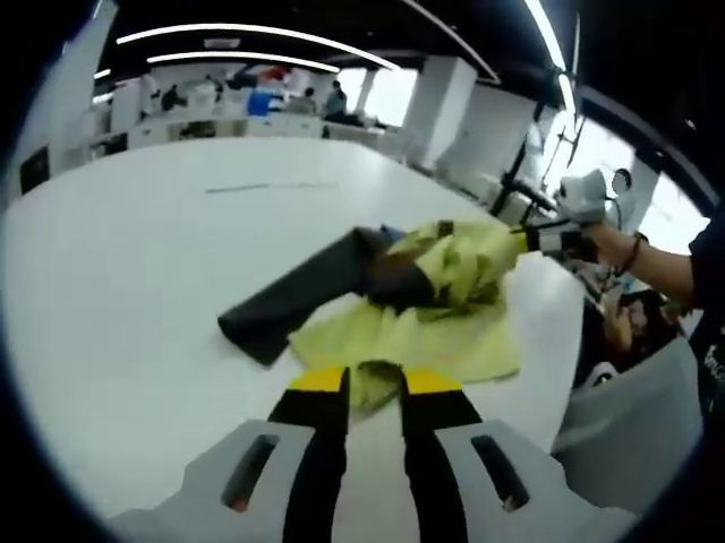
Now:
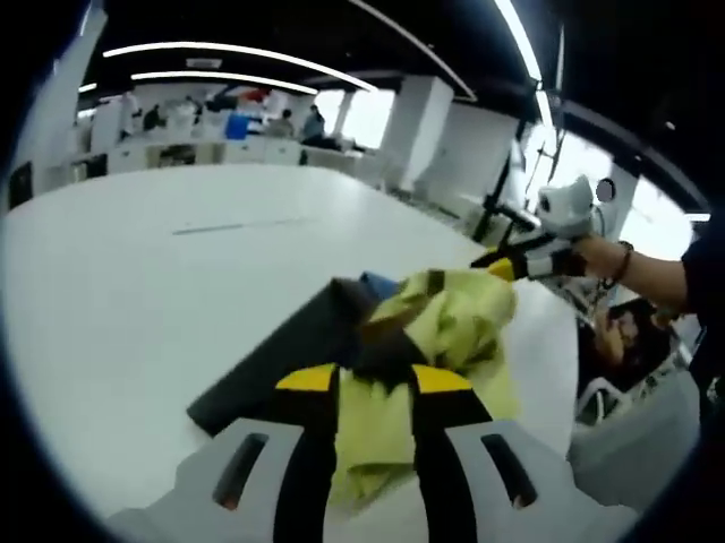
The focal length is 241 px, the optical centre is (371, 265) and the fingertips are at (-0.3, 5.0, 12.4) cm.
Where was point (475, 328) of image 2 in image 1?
[477, 265]
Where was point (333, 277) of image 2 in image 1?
[355, 226]
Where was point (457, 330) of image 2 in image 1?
[460, 267]
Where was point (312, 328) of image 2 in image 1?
[333, 265]
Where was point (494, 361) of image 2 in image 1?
[497, 307]
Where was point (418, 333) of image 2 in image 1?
[427, 264]
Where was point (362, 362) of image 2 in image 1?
[377, 288]
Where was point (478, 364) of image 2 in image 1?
[481, 306]
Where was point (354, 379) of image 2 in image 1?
[368, 305]
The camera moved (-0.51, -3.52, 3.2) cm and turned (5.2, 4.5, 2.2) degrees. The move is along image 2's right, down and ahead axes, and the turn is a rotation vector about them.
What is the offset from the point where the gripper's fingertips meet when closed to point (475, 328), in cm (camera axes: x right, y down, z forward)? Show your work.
Match in image 1: (477, 265)
Lens distortion: too large to triangulate
Depth by eye ≈ 18.6 cm
Right of the camera ≈ 8.8 cm
Down from the camera ≈ 5.3 cm
Offset = (right, down, depth) - fingertips = (8.8, 5.3, 18.6) - (-0.3, 5.0, 12.4) = (9.1, 0.3, 6.2) cm
Would the fingertips close on that exact spot? no
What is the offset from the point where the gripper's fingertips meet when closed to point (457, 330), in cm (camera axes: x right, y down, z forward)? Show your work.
Match in image 1: (460, 267)
Lens distortion: too large to triangulate
Depth by eye ≈ 18.3 cm
Right of the camera ≈ 7.0 cm
Down from the camera ≈ 5.3 cm
Offset = (right, down, depth) - fingertips = (7.0, 5.3, 18.3) - (-0.3, 5.0, 12.4) = (7.3, 0.3, 5.9) cm
Would the fingertips close on that exact spot? no
